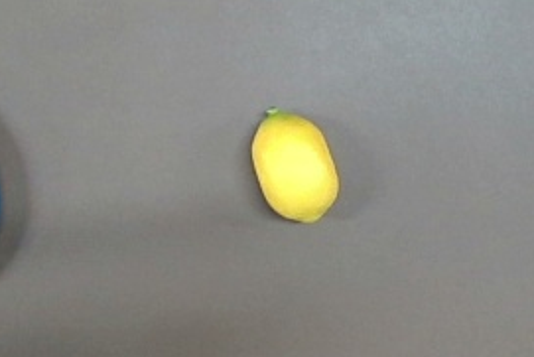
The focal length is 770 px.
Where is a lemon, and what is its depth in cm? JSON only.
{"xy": [294, 168], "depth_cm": 57.6}
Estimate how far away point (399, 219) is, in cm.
63.6
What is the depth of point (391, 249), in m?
0.641
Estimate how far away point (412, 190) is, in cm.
63.1
